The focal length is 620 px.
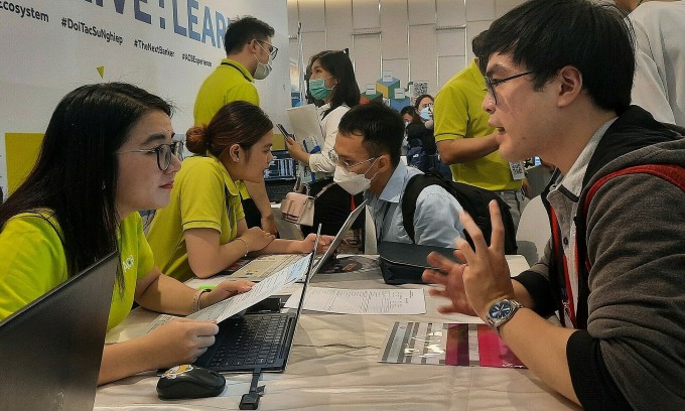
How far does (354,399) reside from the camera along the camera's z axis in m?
1.03

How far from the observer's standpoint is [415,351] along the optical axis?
1241 mm

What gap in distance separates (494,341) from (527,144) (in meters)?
0.42

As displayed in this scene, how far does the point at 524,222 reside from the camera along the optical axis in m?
2.45

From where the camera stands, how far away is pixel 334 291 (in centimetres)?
177

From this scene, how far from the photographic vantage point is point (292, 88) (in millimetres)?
6164

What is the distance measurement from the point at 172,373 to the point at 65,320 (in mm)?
538

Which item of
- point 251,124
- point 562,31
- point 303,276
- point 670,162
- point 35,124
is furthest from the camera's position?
point 251,124

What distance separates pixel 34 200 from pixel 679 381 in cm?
118

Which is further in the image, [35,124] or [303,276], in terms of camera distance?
[35,124]

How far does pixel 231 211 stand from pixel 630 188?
174cm

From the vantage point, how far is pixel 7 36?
1.92m

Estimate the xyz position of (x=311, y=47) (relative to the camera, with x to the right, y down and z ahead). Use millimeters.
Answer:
(-517, -2651, 10414)

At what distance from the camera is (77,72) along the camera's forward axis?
2.31 m

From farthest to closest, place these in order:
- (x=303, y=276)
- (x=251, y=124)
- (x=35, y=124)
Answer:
(x=251, y=124), (x=35, y=124), (x=303, y=276)

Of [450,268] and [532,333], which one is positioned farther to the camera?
[450,268]

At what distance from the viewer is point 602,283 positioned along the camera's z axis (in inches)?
35.4

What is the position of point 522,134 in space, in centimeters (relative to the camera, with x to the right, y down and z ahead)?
(33, -13, 114)

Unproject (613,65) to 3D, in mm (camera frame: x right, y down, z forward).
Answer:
(470, -242, 1072)

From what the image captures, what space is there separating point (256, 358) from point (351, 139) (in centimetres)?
142

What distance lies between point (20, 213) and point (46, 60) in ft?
3.71

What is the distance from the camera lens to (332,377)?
44.4 inches

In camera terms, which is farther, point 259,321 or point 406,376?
point 259,321
